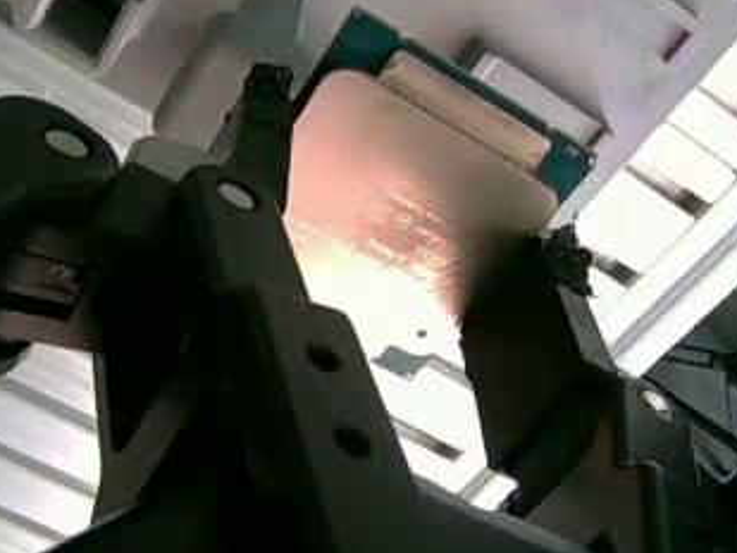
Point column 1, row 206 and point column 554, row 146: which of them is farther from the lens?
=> Point column 554, row 146.
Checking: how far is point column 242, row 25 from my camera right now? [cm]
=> Looks like 19.4 cm.
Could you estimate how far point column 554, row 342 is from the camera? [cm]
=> Around 13.5 cm.
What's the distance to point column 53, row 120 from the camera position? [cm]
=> Approximately 10.7 cm.
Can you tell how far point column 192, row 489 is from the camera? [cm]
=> Somewhere near 7.7 cm.
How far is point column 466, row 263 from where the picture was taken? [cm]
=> The depth is 15.1 cm.
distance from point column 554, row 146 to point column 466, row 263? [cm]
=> About 2.3 cm apart.
